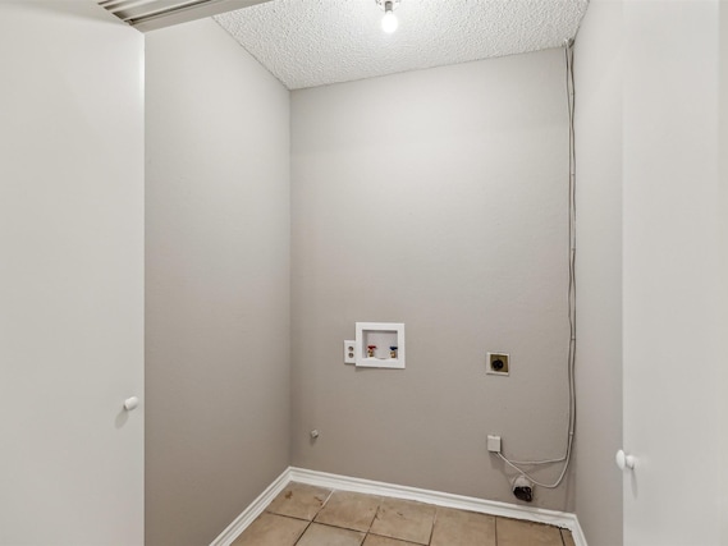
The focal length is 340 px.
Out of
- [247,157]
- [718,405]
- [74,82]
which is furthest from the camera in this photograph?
[247,157]

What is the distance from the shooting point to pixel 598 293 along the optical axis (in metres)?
1.44

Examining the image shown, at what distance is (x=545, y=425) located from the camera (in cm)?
187

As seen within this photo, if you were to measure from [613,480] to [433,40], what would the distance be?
220 cm

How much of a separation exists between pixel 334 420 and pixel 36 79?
2091 millimetres

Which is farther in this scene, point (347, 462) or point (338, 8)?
point (347, 462)

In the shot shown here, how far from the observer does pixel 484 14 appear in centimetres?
163

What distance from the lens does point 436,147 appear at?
205cm

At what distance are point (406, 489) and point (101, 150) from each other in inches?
89.0

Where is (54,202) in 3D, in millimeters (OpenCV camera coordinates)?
(-815, -186, 927)

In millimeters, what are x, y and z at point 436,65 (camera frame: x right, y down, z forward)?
(447, -1259, 2054)

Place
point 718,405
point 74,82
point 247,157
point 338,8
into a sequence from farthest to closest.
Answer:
point 247,157 → point 338,8 → point 74,82 → point 718,405

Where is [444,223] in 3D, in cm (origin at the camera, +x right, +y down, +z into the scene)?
(49, -30, 204)

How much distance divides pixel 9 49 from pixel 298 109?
66.1 inches

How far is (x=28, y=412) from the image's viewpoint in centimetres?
88

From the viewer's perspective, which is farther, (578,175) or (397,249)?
(397,249)

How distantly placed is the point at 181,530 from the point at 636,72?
2.29 metres

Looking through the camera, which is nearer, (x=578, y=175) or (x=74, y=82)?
(x=74, y=82)

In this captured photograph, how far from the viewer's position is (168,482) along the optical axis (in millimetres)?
1459

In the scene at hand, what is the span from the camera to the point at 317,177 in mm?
2295

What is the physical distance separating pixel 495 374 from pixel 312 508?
134 centimetres

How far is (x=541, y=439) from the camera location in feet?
6.16

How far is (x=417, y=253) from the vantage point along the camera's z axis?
2.09 m
